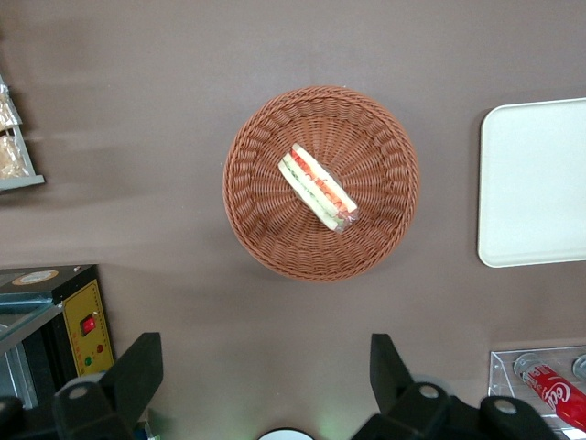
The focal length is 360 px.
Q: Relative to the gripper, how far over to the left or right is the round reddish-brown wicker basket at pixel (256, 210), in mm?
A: 49 millimetres to the left
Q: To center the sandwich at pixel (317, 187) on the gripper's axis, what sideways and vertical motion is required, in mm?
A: 44 millimetres to the right, then 48 millimetres up
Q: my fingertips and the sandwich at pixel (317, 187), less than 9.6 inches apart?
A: no
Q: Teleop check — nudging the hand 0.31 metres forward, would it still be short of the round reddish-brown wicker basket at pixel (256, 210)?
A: yes
